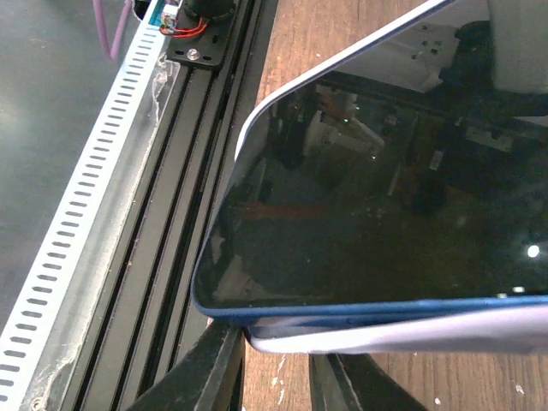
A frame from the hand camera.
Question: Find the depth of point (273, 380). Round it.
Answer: Maybe 30cm.

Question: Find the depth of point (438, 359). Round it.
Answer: Maybe 32cm.

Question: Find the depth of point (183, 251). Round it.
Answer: Maybe 34cm.

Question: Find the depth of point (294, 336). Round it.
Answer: Maybe 7cm.

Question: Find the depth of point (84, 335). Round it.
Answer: Maybe 30cm.

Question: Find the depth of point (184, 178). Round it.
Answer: Maybe 37cm.

